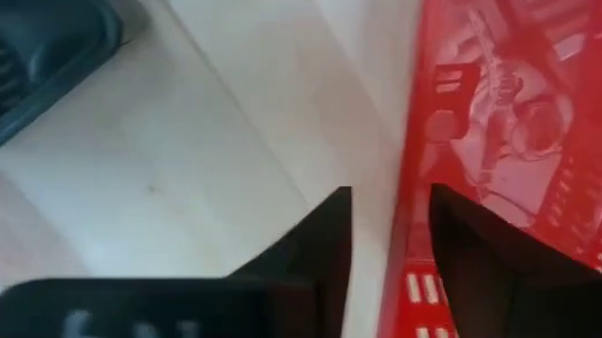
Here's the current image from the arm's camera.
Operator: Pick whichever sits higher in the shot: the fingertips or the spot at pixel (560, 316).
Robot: the fingertips
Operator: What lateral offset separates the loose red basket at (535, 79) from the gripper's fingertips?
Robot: 63 mm to the right
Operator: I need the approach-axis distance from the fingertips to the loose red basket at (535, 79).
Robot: 51 mm
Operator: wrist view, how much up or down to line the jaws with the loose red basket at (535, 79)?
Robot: 25 mm up
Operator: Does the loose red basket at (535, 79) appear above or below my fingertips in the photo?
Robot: above
